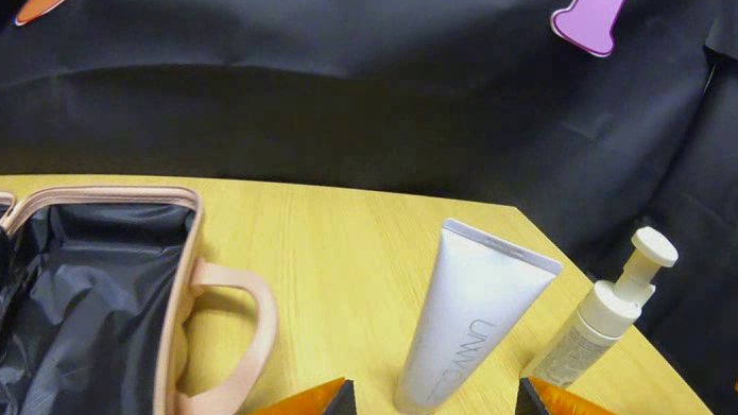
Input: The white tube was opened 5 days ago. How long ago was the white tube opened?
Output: The white tube was opened 5 days ago.
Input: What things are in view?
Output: An open black-lined case with a handle, a white tube, a white pump bottle, a wooden table, a dark backdrop and orange gripper tips.
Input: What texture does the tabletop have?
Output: Light wood grain.
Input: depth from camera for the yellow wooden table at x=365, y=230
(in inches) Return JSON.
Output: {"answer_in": 16.1}
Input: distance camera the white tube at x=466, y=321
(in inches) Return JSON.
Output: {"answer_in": 5.5}
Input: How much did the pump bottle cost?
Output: Can't tell from the photo.
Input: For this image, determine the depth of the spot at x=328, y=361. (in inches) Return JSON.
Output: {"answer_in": 9.4}
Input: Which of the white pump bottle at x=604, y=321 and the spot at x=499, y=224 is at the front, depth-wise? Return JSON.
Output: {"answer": "white pump bottle at x=604, y=321"}
